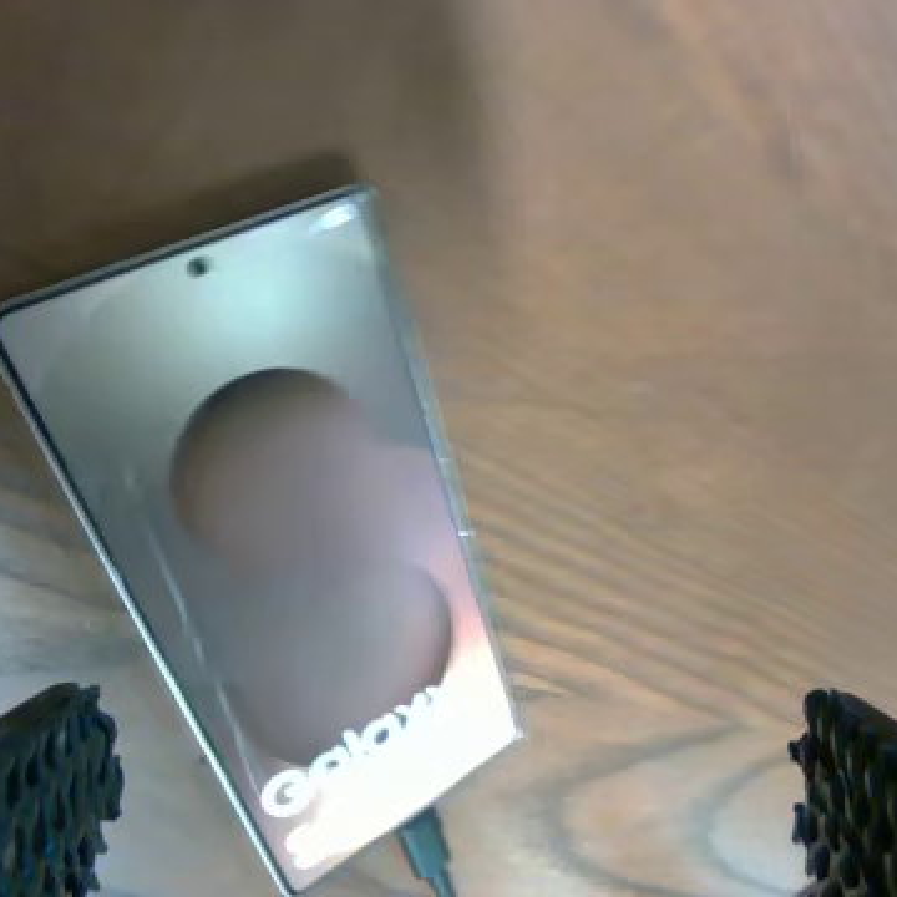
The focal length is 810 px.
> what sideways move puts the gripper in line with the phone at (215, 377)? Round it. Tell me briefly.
Approximately 2 inches to the left.
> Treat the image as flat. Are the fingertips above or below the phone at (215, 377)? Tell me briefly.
In the image, the fingertips are below the phone at (215, 377).
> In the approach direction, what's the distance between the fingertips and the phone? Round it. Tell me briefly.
Around 3 inches forward.
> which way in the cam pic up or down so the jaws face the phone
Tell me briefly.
Go up to aim at the phone.
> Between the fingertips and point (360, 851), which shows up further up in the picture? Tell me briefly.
In the picture, the fingertips appear further up.
